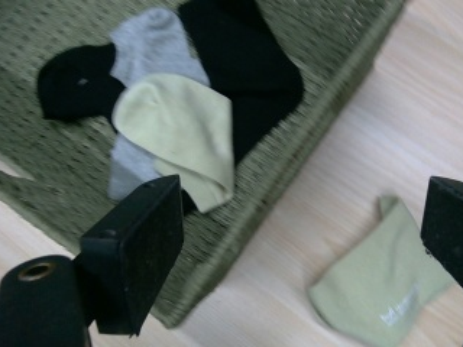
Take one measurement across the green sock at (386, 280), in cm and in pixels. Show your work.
Physical size ~ 7.7 cm
Edge pixels: (350, 249), (418, 309)
Size in the image = sqrt((418 - 350)**2 + (309 - 249)**2) = 91 px
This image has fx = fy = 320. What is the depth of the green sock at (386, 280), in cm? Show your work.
Depth = focal length * physical size / size in the image = 320 * 7.7 / 91 = 27.1 cm
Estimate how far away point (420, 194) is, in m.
0.281
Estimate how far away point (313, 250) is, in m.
0.280
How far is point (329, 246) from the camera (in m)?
0.280
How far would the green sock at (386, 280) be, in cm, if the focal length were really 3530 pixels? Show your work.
Depth = focal length * physical size / size in the image = 3530 * 7.7 / 91 = 298.7 cm
